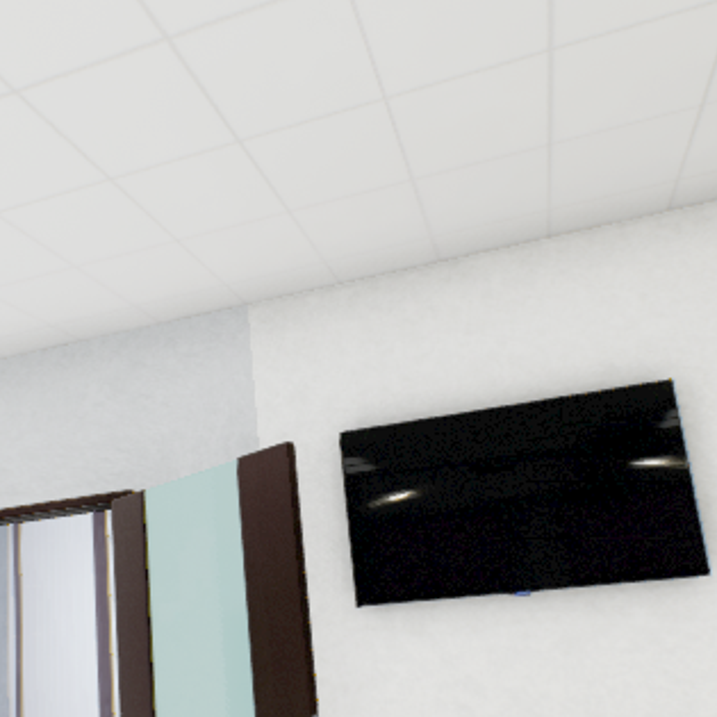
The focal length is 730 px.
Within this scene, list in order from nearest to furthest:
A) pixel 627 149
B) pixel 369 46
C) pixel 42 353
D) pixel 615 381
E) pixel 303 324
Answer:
pixel 369 46 < pixel 627 149 < pixel 615 381 < pixel 303 324 < pixel 42 353

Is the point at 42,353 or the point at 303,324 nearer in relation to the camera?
the point at 303,324

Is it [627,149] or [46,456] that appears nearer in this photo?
[627,149]

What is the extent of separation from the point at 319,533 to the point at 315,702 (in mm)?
1009

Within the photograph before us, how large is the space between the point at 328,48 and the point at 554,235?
1660mm

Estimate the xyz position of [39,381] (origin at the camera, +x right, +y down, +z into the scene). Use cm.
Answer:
(-181, 15, 402)

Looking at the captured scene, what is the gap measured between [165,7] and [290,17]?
1.08 feet

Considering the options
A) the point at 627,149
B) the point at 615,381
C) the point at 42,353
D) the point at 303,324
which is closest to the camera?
the point at 627,149

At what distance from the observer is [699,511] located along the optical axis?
120 inches

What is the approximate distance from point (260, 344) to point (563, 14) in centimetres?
205

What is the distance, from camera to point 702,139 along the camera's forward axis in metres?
2.93

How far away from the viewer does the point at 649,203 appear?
11.0 feet

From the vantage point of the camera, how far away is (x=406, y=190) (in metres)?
2.98

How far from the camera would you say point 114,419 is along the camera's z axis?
383cm

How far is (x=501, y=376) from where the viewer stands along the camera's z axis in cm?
340

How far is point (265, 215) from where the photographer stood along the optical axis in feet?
9.91

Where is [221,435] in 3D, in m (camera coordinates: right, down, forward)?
(-0.71, 0.41, 3.65)

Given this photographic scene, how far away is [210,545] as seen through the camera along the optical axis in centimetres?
350

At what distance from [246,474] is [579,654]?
1576 millimetres

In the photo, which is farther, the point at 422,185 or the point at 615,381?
the point at 615,381

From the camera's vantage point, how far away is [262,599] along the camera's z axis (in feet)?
8.83

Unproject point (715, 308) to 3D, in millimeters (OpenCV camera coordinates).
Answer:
(1499, -181, 3269)

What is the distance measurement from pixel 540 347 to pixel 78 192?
2047 millimetres
